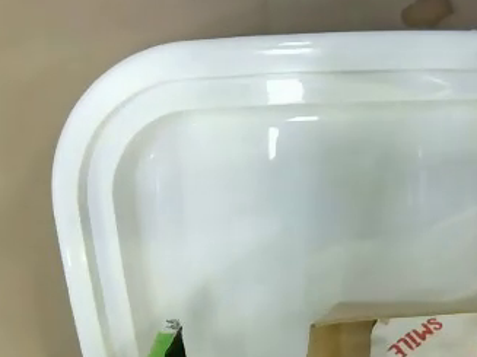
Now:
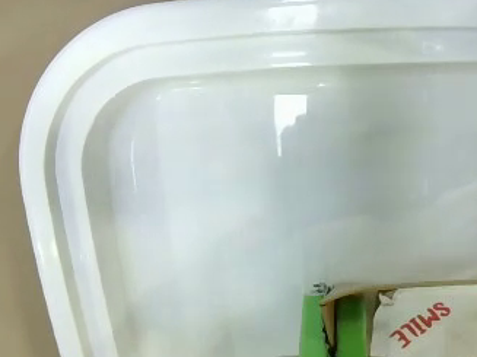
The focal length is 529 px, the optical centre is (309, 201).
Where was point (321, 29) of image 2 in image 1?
[337, 70]
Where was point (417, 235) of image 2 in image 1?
[420, 255]
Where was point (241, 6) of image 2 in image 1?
[265, 47]
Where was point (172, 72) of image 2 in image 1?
[199, 105]
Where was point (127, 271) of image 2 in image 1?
[150, 286]
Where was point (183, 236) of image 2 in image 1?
[203, 254]
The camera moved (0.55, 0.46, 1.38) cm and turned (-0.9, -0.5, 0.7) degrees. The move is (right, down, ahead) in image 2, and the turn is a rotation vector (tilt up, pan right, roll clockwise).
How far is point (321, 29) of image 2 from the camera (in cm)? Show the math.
Match in image 1: (337, 70)
Lens distortion: too large to triangulate
Depth ~ 12.4 cm
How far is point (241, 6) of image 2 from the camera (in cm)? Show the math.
Match in image 1: (265, 47)
Lens distortion: too large to triangulate
Depth ~ 12.2 cm
